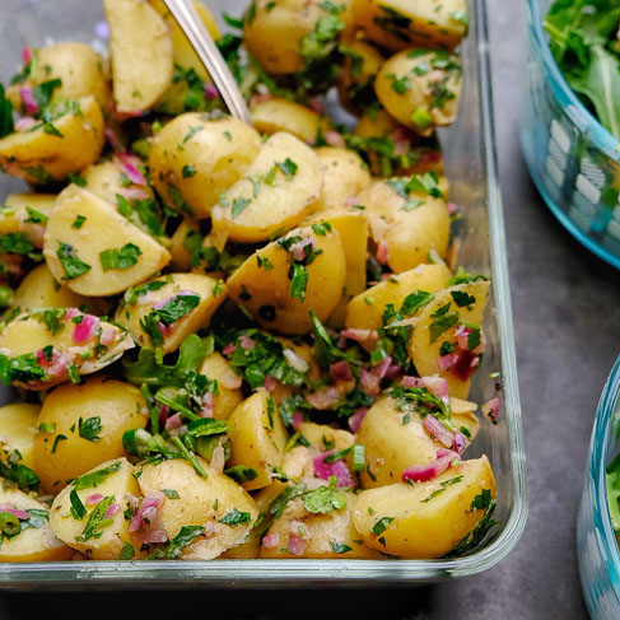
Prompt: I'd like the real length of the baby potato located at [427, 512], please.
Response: roughly 4.4 centimetres

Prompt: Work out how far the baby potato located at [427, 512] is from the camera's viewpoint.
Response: roughly 44.7 centimetres

